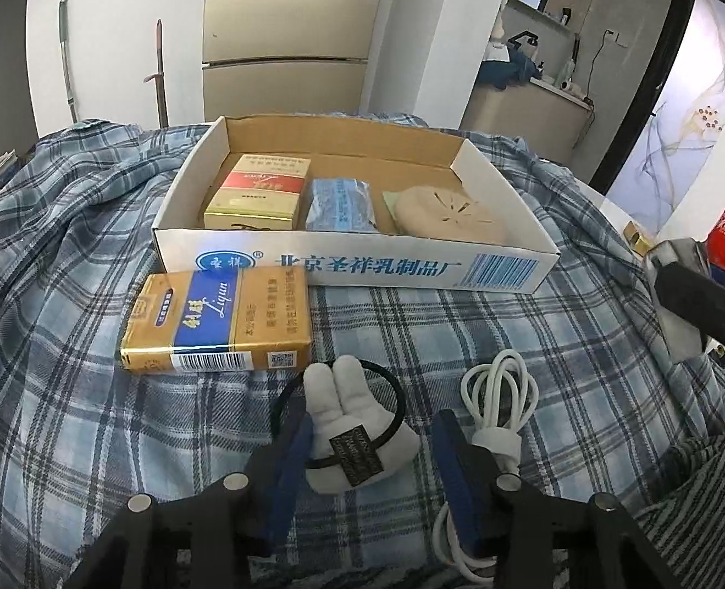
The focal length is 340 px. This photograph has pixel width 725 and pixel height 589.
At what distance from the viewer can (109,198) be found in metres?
0.212

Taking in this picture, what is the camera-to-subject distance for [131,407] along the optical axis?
11.4cm

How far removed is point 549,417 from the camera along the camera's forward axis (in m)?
0.155

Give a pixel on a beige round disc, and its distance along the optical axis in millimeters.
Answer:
(449,216), 217 millimeters

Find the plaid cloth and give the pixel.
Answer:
(70,400)

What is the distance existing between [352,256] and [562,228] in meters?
0.238

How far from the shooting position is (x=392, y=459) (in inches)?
4.53

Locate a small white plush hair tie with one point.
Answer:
(342, 427)

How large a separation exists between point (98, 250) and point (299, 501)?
215 mm

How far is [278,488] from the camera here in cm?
7.1

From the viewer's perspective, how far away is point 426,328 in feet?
0.603

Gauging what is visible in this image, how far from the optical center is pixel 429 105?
1.187 m

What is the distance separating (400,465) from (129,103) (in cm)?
169.7

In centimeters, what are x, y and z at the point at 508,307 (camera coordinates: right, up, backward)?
(9.6, -0.7, -20.8)

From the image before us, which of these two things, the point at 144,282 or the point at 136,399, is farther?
the point at 144,282

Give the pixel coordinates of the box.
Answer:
(356, 271)

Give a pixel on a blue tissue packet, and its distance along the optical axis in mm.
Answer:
(339, 205), 195 mm

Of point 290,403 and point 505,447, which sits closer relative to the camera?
point 505,447

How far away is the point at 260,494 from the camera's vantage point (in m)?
0.067

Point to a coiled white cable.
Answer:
(499, 394)

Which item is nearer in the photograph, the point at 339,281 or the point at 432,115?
the point at 339,281

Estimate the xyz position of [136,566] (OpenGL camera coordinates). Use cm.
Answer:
(-4.6, -5.1, -3.8)

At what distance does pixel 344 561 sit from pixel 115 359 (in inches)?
5.31
